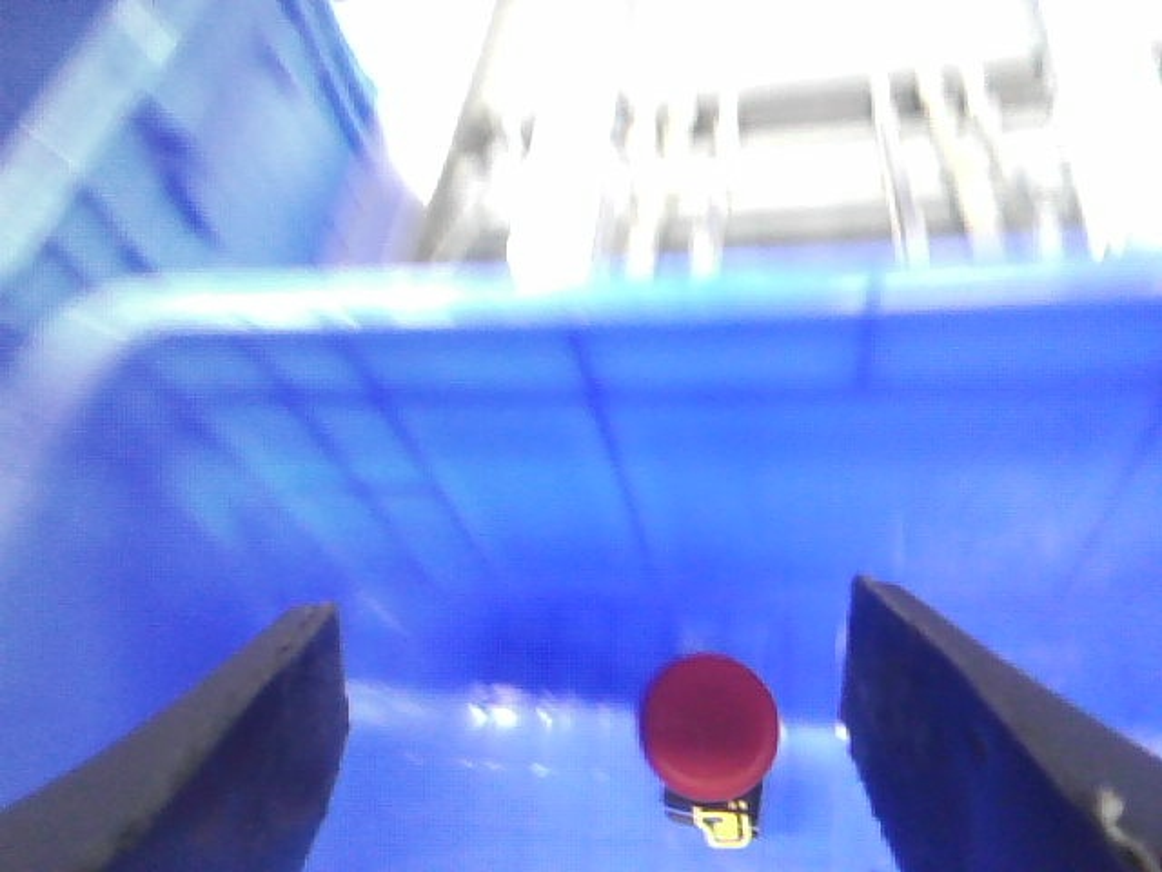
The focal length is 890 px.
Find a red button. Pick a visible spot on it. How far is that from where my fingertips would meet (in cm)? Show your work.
Where the fingertips would meet: pixel (598, 660), depth ~ 11.7 cm
Red button: pixel (709, 709), depth ~ 24.7 cm
Ahead = object depth - fingertip depth = 24.7 - 11.7 = 13.0 cm
Right of the fingertips ~ 3.4 cm
Down from the fingertips ~ 4.9 cm
Straight-line distance = sqrt(ahead**2 + right**2 + down**2) = sqrt(13.0**2 + 3.4**2 + 4.9**2) = 14.3 cm
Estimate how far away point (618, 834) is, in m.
0.303
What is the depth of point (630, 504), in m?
0.293
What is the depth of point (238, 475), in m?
0.296
